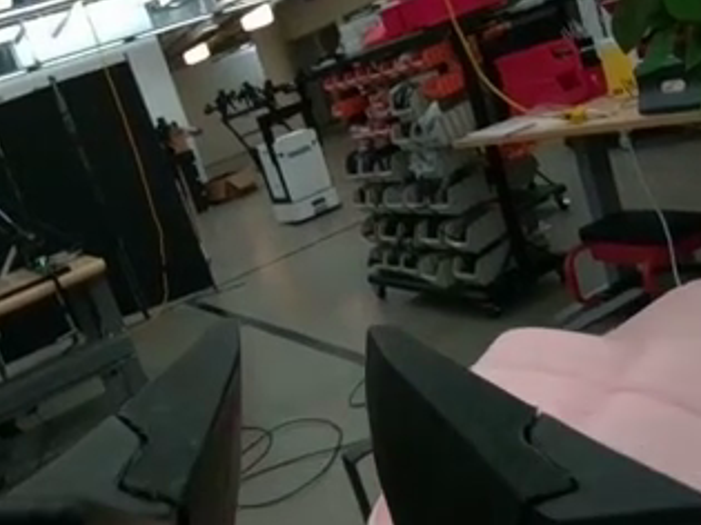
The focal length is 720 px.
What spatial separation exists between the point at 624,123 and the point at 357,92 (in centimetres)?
159.9

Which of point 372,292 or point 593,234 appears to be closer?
point 593,234

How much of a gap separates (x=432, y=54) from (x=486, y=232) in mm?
832

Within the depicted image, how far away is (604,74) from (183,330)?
2.716 m

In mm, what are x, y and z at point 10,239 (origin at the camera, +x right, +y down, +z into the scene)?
(-1569, -106, 3135)

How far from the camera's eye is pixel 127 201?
15.485ft

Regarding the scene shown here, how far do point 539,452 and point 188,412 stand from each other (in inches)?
1.34

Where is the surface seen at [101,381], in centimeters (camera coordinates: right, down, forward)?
(-106.9, 51.2, 298.8)

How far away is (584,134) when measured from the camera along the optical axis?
8.169ft

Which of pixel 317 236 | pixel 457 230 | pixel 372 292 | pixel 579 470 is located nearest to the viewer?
pixel 579 470

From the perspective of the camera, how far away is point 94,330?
8.839 ft

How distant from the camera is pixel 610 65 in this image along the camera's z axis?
9.149 feet

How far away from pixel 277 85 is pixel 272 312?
84.49 inches

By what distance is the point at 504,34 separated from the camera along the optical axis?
3.135m

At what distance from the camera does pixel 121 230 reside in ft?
15.398

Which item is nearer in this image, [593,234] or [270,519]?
[270,519]

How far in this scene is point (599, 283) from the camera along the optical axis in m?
3.033

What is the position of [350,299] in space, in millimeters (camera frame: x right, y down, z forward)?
(-14, 208, 4183)

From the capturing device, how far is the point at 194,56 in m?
5.457

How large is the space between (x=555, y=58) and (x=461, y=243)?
87.9 centimetres

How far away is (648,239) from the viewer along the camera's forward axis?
280.7 cm

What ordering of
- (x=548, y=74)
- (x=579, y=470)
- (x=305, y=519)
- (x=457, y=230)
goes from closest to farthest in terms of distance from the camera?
(x=579, y=470)
(x=305, y=519)
(x=548, y=74)
(x=457, y=230)

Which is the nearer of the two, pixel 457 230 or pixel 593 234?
pixel 593 234
